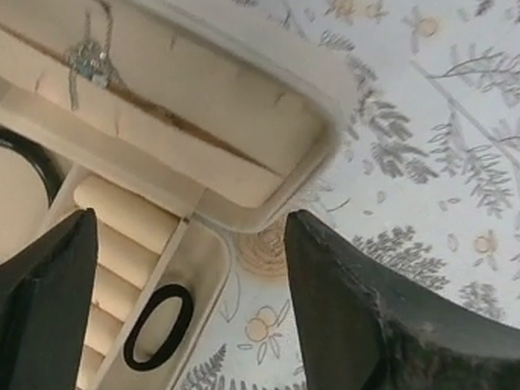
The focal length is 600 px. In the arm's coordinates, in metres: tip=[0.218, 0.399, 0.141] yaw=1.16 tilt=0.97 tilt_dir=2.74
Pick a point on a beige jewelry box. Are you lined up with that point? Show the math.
Beige jewelry box: pixel (222, 111)
Spot straight below the gripper: (201, 214)
Offset right in the picture ≈ 0.009 m
Offset up in the picture ≈ 0.038 m
Picture right, in the arm's axes = (cos(yaw), sin(yaw)) = (cos(1.16), sin(1.16)) = (0.399, 0.917)
Picture up, in the arm's axes = (-sin(yaw), cos(yaw)) = (-0.917, 0.399)
Move = offset right * picture right + offset up * picture up = 0.009 * (0.399, 0.917) + 0.038 * (-0.917, 0.399) = (-0.031, 0.023) m
Target = tip + move = (0.218, 0.399) + (-0.031, 0.023) = (0.187, 0.422) m
Distance to move = sqrt((-0.031)^2 + 0.023^2) = 0.039 m
Lined up (within 0.02 m)? 0.039 >= 0.02, so no
